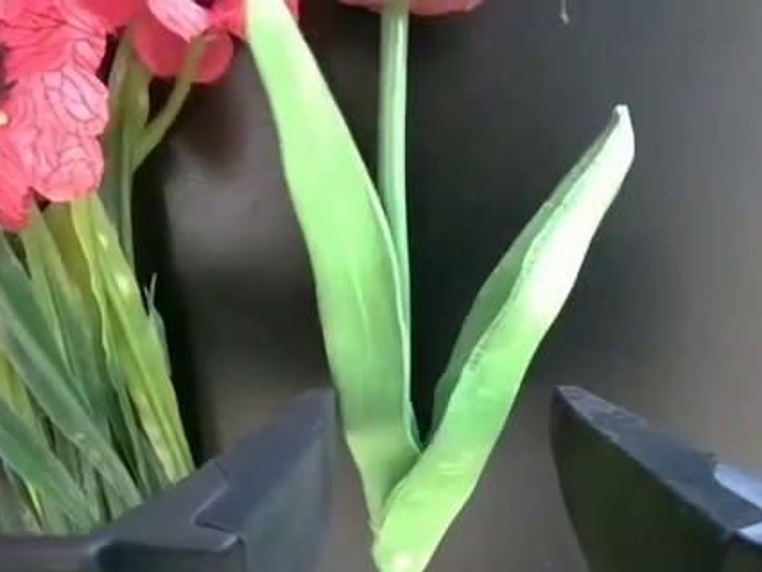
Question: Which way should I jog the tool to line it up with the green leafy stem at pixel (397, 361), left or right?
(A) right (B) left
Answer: B

